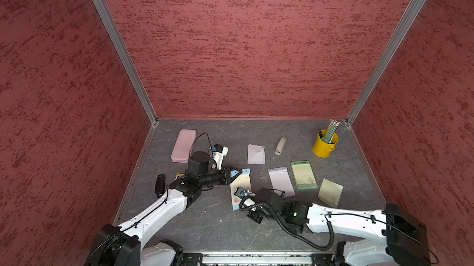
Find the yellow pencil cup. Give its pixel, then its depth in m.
(322, 149), 1.018 m
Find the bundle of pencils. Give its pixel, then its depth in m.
(333, 125), 0.979 m
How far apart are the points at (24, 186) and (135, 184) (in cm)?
47.3
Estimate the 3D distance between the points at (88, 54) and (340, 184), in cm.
116.6
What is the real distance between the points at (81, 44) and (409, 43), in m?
1.248
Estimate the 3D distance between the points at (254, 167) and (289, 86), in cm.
46.2
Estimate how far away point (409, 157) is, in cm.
83.3
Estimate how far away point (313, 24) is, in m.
0.844
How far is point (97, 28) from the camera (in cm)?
79.4
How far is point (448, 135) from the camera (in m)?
0.675
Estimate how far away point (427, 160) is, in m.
0.751
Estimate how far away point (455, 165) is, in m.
0.652
